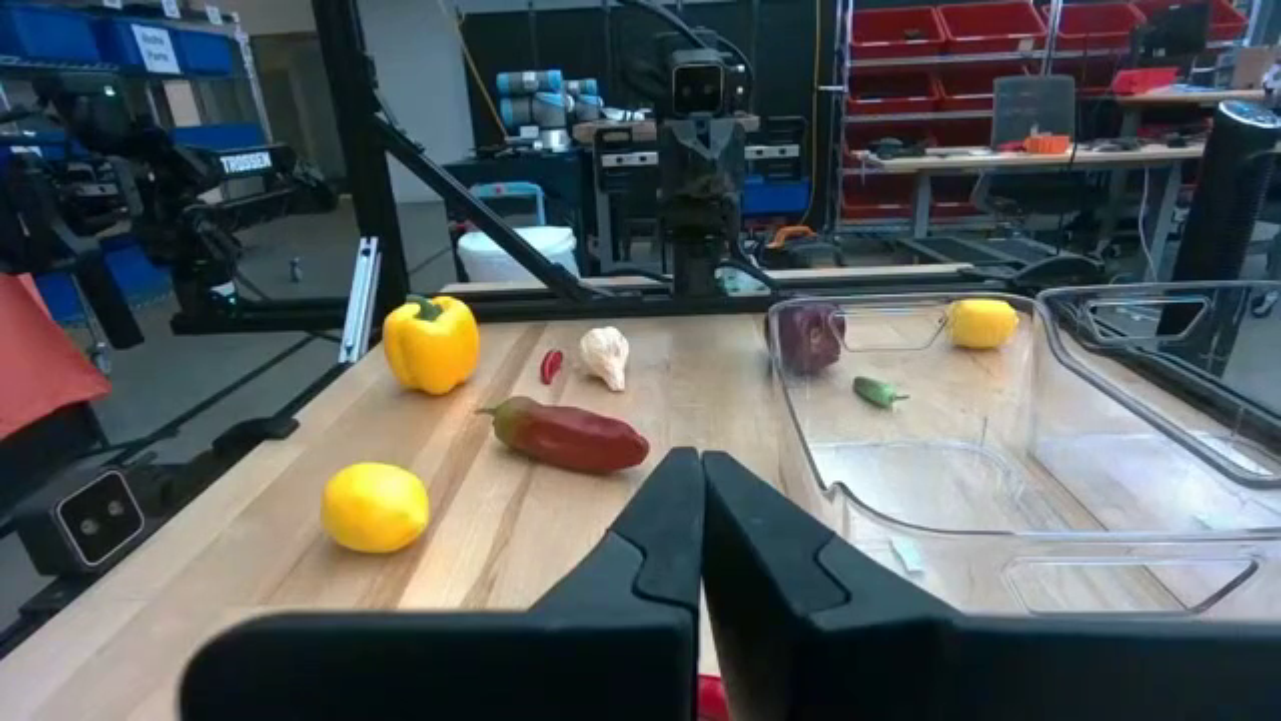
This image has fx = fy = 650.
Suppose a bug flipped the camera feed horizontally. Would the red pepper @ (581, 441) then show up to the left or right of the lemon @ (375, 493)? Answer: left
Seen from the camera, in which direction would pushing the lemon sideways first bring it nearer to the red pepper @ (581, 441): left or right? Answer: right
